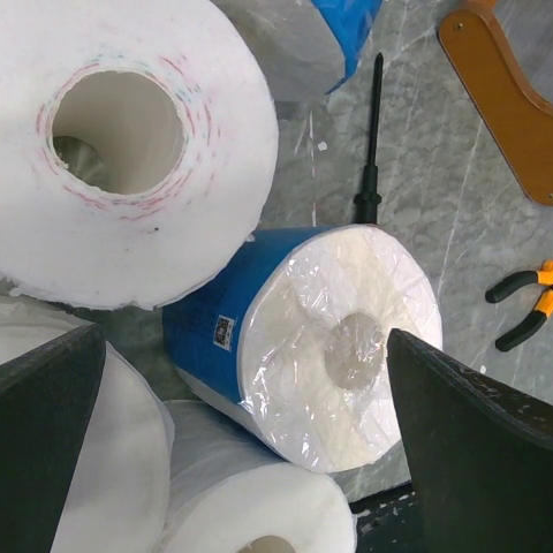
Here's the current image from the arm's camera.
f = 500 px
**Is the blue roll @ (x=307, y=346) further left than the gripper is? (yes/no)**
No

**How far away from the viewer does the blue roll @ (x=307, y=346) sit? (Unit: centimetres) Tell me briefly.**
Somewhere near 20.7 cm.

